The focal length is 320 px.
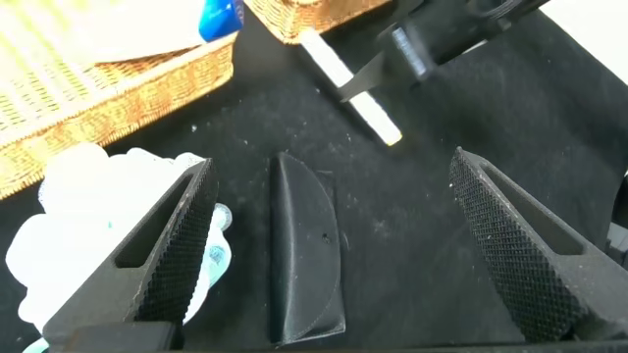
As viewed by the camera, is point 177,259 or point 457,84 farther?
point 457,84

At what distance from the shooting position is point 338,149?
14.85 inches

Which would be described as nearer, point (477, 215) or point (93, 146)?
point (477, 215)

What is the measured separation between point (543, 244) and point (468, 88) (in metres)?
0.468

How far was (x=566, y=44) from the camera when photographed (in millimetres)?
598

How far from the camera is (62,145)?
270 mm

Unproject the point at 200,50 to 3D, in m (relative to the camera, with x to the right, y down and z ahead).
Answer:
(-0.104, -0.121, 0.307)

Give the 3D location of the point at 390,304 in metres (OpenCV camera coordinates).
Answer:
(0.082, 0.129, 0.316)

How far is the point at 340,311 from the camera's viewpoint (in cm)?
28.9

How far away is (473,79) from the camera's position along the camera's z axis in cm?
49.2

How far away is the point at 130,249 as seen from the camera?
0.259ft

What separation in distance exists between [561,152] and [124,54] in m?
0.594

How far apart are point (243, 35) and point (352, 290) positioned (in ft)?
1.106

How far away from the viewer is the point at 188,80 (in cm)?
32.4

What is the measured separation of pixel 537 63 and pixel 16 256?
72.9 centimetres

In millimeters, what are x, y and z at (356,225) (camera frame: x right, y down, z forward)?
(53, 54, 343)

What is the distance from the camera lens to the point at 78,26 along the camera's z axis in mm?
347

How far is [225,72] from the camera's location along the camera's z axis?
36.0 centimetres

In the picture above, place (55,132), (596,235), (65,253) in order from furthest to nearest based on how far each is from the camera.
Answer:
1. (596,235)
2. (55,132)
3. (65,253)

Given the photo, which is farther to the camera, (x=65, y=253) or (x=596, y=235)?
(x=596, y=235)

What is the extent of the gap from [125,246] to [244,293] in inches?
8.94

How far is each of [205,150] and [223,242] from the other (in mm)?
125

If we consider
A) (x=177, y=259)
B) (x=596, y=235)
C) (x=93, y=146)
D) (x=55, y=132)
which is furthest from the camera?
(x=596, y=235)
